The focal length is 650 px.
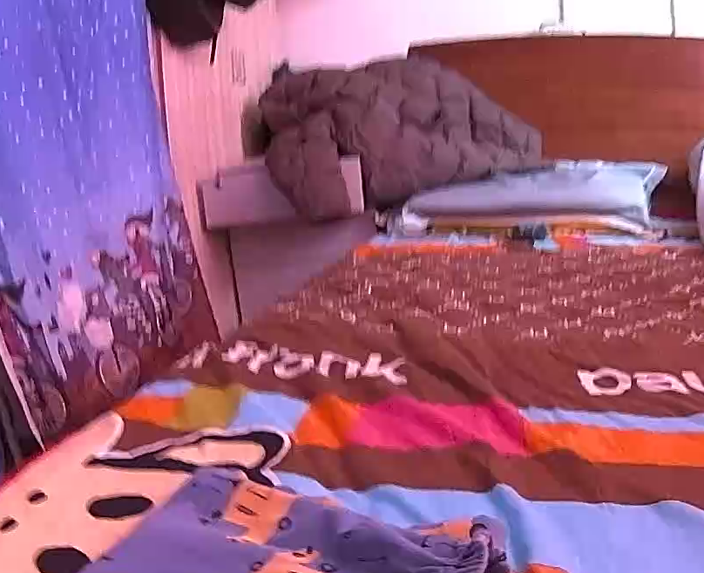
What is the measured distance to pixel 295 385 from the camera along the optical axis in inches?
25.25

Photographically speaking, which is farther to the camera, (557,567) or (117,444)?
(117,444)

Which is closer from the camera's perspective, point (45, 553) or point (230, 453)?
point (45, 553)

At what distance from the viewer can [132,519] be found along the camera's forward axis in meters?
0.402

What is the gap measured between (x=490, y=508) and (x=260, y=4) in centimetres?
193.5

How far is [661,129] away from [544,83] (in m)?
0.367

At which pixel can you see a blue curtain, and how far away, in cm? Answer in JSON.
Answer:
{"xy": [40, 119], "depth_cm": 104.5}

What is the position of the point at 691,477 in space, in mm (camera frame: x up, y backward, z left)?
(-128, -399, -237)

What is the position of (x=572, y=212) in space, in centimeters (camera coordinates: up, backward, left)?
(19.4, -153.0, -52.7)

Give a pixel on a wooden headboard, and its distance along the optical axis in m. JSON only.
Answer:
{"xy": [641, 85], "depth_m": 1.737}

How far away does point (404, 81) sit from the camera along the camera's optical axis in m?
1.803

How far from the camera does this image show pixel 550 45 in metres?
1.816

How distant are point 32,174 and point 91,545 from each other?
842 mm

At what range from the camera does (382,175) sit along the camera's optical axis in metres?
1.538

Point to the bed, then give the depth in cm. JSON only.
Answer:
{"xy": [537, 320], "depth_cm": 81.2}

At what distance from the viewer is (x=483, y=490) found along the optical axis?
16.39 inches

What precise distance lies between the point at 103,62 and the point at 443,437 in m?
1.061

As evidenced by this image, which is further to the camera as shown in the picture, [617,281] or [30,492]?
[617,281]

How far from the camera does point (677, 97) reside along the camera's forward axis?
170.5 cm

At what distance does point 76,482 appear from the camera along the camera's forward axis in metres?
0.449
